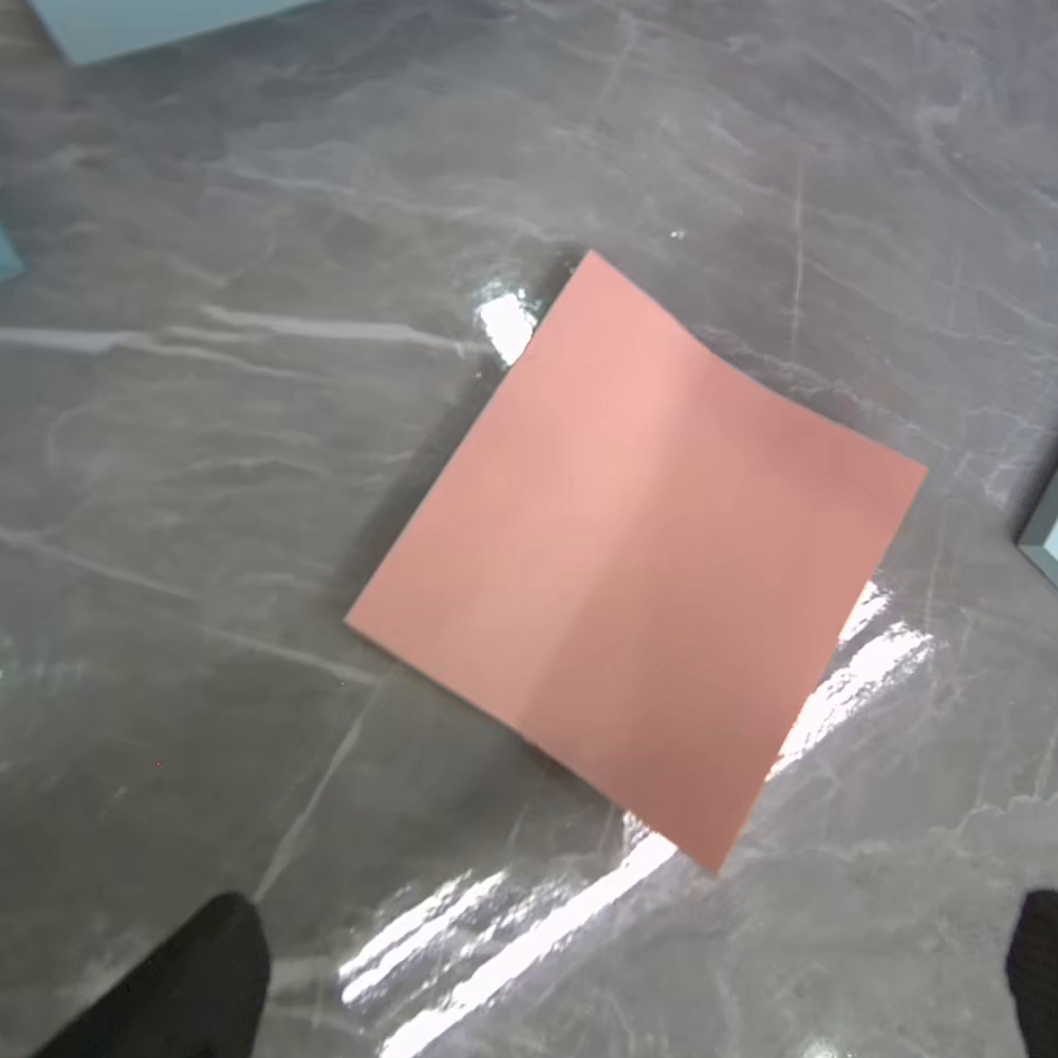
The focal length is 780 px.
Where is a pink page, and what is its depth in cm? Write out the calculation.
Position in the image: (633, 558)
Edges: (464, 439), (824, 673)
Span in the image = √((824 - 464)² + (673 - 439)²) = 429 px
Real span ≈ 7.5 cm
Distance = focal length × real span / span in the image = 780 × 7.5 / 429 = 13.6 cm
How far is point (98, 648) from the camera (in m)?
0.126
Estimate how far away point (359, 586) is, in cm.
13.9
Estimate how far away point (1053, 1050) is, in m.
0.089
